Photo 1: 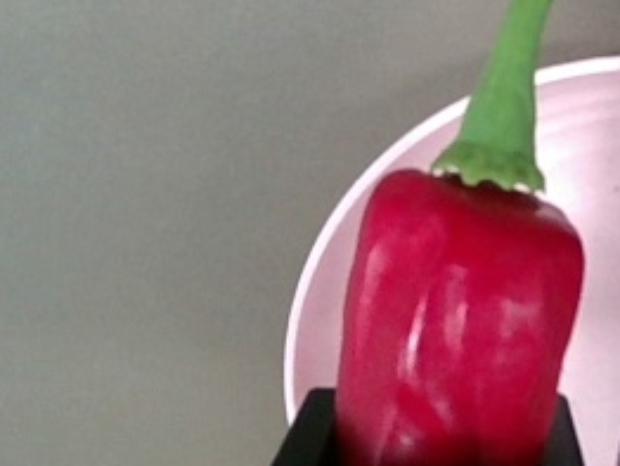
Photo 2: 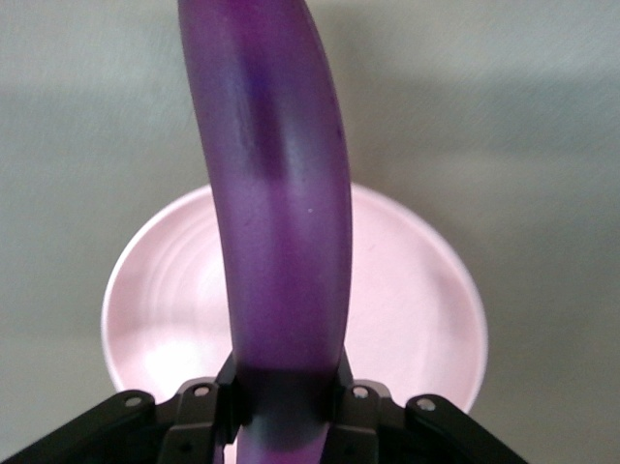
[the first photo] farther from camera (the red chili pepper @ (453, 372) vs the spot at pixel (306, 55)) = the spot at pixel (306, 55)
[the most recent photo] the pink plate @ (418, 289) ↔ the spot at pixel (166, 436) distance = 141 mm
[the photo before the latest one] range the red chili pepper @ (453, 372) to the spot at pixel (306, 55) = 149 mm
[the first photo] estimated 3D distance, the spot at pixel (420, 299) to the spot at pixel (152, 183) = 182 mm
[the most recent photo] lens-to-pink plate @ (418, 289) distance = 197 mm
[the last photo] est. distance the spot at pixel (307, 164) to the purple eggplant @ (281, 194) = 10 mm
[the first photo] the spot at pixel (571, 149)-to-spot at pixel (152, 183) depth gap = 67 mm
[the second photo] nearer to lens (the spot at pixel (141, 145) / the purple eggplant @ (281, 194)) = the purple eggplant @ (281, 194)
